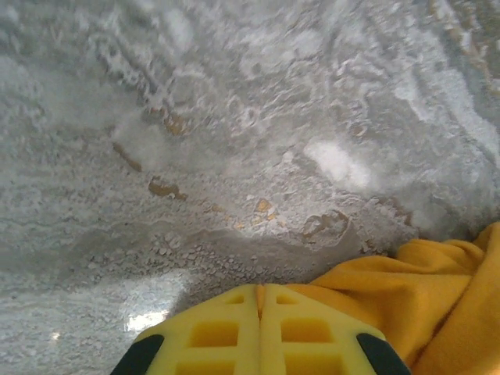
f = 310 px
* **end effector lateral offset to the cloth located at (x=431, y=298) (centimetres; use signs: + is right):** +6
